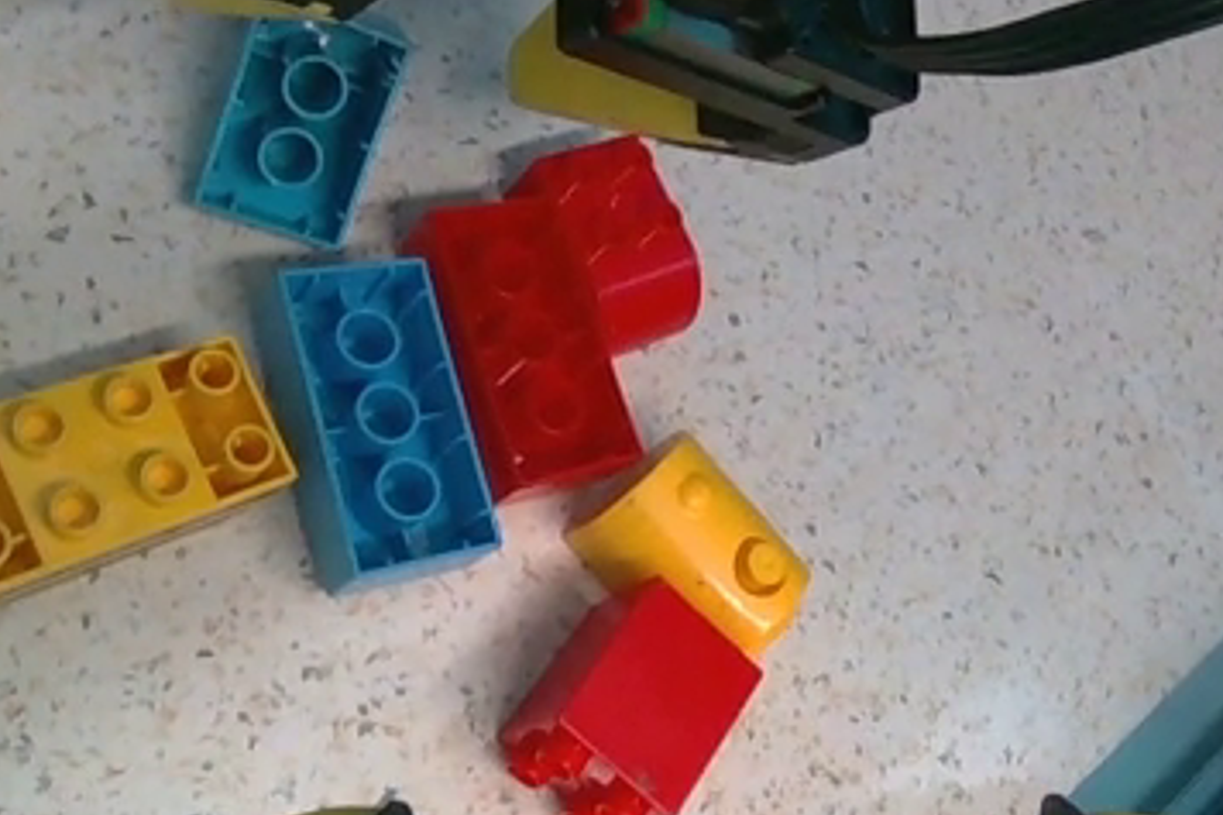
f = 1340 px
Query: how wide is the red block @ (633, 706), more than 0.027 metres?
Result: Yes
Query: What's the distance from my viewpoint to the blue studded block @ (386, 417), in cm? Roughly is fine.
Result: 27 centimetres
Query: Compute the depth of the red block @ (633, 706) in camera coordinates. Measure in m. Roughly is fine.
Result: 0.26 metres
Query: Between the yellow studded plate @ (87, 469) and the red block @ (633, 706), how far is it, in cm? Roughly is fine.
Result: 11 centimetres
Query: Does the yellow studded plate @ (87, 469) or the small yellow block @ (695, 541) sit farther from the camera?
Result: The small yellow block
